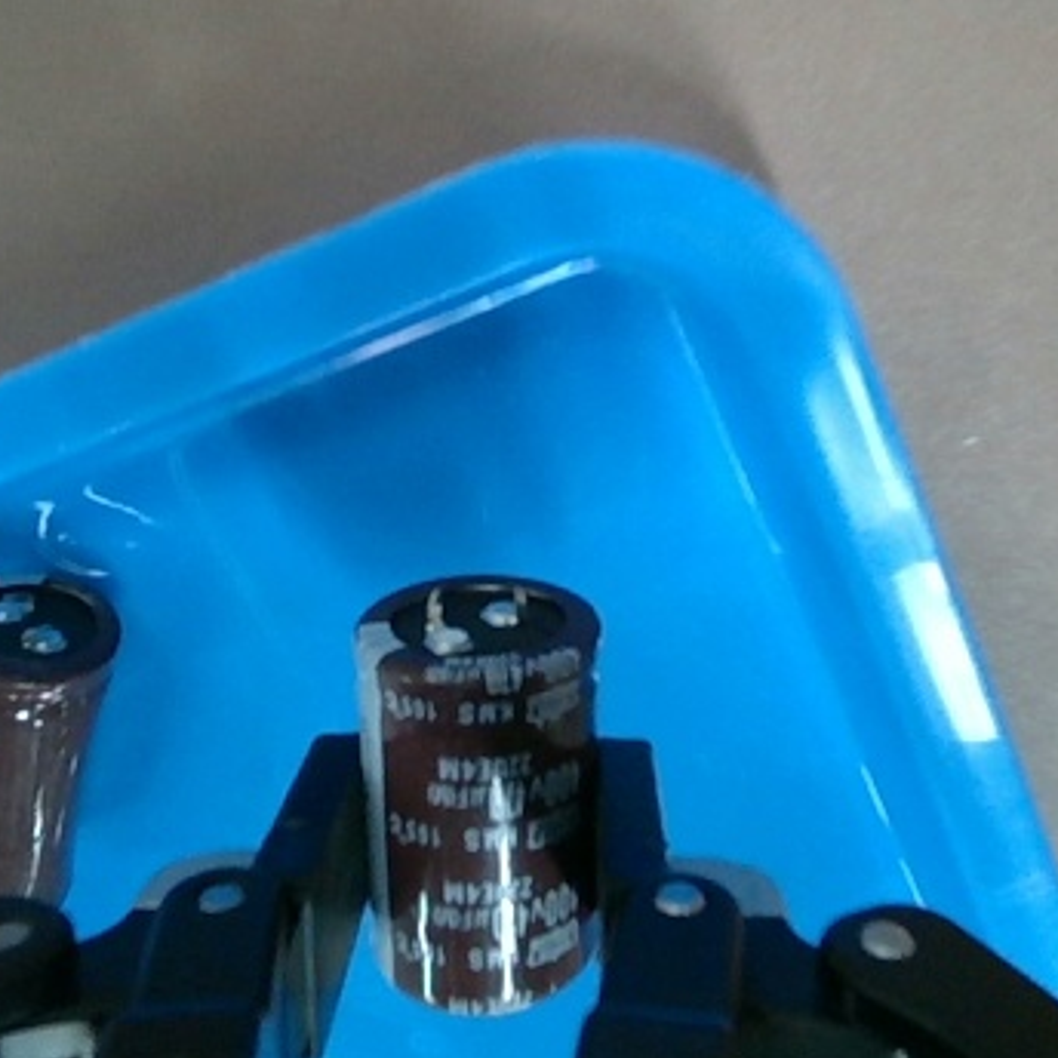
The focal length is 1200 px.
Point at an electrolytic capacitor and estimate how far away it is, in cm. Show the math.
Pixel: (478, 785)
Endpoints: (478, 576), (478, 1013)
Apparent size = 1013 − 576 = 437 px
Actual size ≈ 5.2 cm
Distance = focal length × actual size / apparent size = 1200 × 5.2 / 437 = 14.3 cm
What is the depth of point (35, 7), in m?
0.179
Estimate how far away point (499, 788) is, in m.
0.138
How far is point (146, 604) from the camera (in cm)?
21.1
